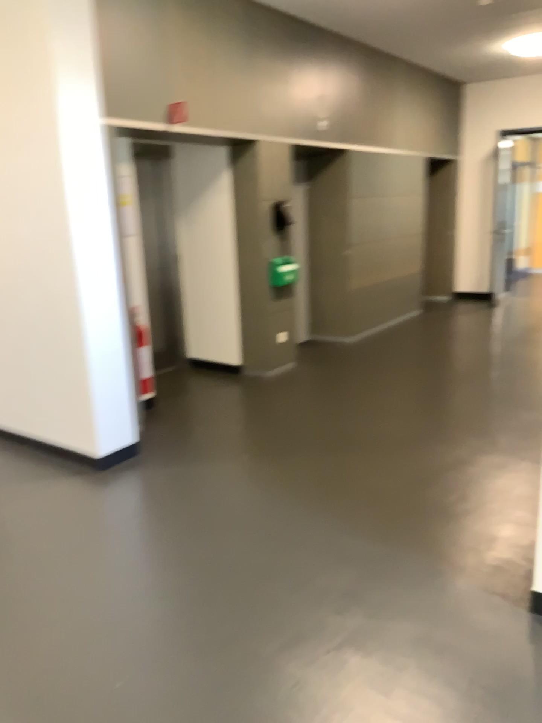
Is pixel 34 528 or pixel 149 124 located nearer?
pixel 34 528

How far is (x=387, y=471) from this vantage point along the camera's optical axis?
358cm

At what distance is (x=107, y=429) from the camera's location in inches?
150

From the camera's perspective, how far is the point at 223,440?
4188 millimetres

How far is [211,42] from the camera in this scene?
458 centimetres

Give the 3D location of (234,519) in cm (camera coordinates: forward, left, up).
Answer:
(310, 18, -85)

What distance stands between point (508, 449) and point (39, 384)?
9.95ft

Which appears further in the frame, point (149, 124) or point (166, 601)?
point (149, 124)

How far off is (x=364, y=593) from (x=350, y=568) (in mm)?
190

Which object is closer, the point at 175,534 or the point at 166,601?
the point at 166,601

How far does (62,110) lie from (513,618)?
128 inches

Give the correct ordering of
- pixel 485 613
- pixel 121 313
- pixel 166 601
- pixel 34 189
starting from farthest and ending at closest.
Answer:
1. pixel 121 313
2. pixel 34 189
3. pixel 166 601
4. pixel 485 613

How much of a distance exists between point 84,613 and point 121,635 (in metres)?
0.23

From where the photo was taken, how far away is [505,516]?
9.90ft

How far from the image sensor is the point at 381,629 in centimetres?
225

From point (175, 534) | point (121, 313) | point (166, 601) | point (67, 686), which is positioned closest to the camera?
point (67, 686)

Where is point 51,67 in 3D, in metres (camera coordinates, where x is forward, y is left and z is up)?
(3.25, 1.17, 1.52)

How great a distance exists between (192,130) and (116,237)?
1.07 m

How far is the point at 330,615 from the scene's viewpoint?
234cm

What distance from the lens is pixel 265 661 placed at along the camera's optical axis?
6.95ft

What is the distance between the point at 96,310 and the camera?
3637 mm

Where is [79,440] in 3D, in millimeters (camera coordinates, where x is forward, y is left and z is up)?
(3816, 1194, -545)

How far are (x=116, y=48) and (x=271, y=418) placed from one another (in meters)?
2.72
